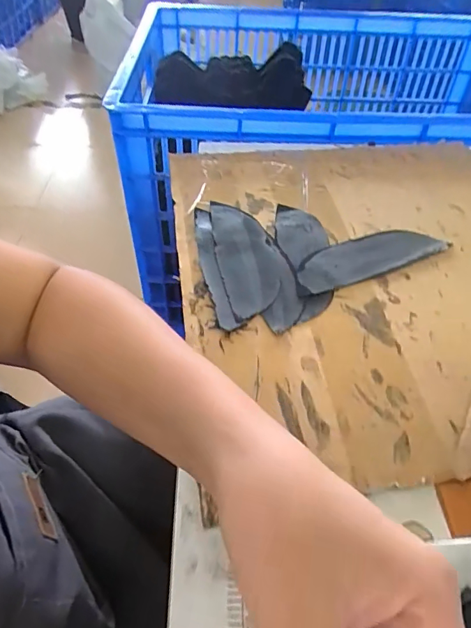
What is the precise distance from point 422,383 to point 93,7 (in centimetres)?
258.6

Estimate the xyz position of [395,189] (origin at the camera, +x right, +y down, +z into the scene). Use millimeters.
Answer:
(165, -128, 458)

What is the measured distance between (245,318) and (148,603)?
261 mm

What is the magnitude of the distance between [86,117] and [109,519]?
2623mm

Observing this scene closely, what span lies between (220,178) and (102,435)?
286mm

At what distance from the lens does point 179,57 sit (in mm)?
839

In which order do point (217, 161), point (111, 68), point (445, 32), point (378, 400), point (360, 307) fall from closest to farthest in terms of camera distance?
point (378, 400) → point (360, 307) → point (217, 161) → point (445, 32) → point (111, 68)

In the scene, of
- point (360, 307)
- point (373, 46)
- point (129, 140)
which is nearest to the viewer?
point (360, 307)

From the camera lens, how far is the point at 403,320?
13.33 inches

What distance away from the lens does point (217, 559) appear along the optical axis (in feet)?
0.75

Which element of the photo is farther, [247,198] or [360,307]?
[247,198]

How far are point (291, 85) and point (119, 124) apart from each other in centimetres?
40.5

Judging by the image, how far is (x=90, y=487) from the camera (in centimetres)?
40.9

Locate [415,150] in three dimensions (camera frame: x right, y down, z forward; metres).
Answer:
(0.216, -0.196, 0.531)

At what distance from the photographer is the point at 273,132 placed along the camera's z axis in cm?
52.9

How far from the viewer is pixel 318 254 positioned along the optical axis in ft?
1.26

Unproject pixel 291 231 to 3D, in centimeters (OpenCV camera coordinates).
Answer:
(5.1, -7.6, 40.6)

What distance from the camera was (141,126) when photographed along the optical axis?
1.743ft

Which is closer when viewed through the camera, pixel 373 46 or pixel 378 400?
pixel 378 400

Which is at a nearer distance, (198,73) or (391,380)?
(391,380)

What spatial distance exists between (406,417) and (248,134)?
39.3cm

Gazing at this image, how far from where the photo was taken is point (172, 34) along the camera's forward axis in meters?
0.80

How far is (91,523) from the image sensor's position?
404mm
